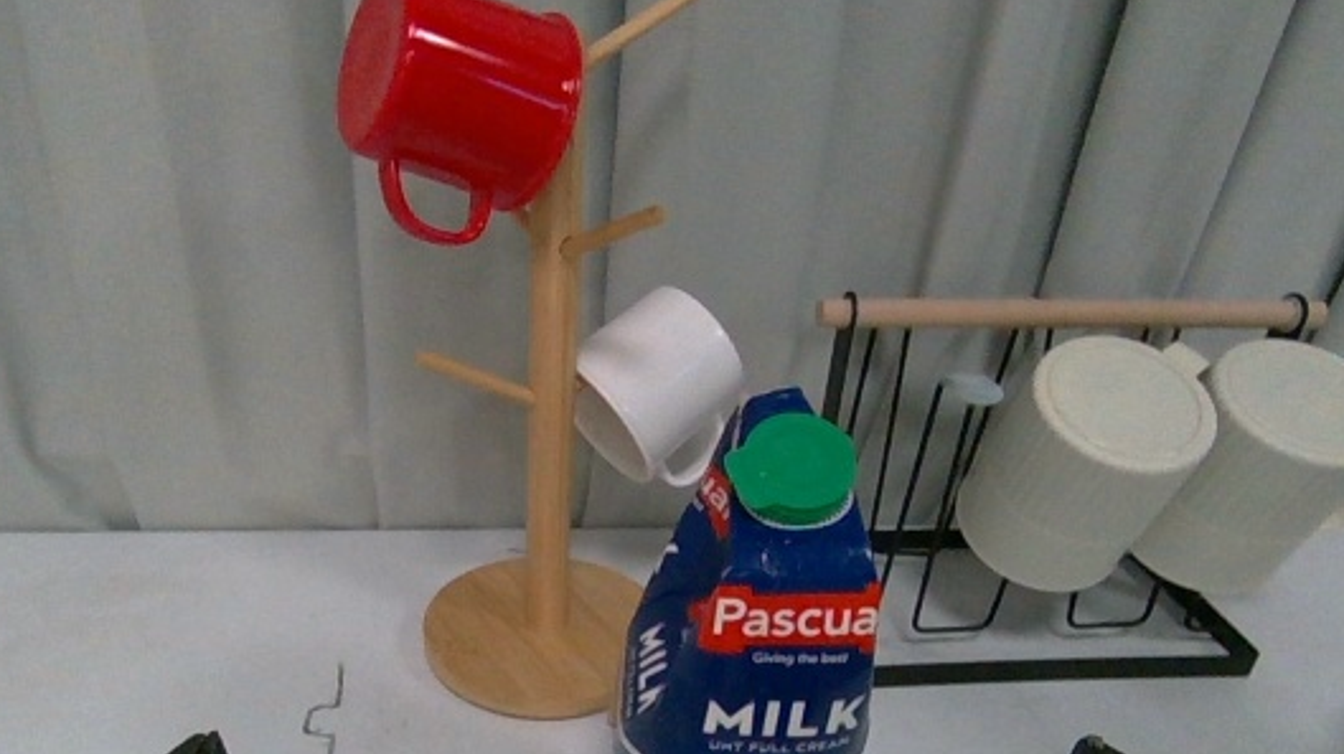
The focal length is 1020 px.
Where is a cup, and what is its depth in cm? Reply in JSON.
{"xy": [664, 374], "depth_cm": 45.6}
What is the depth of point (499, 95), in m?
0.349
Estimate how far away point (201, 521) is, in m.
0.618
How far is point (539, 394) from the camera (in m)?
0.450
